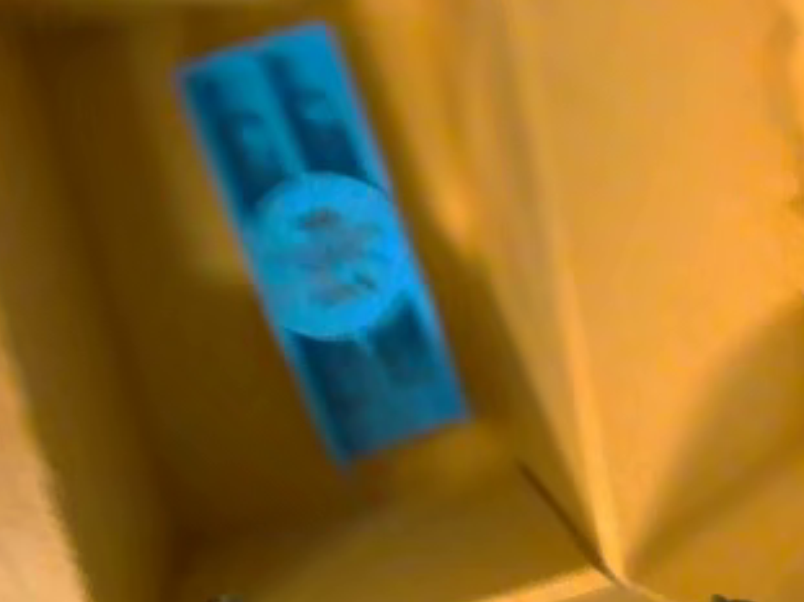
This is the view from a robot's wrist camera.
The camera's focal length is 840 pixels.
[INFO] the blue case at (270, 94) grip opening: 5 cm
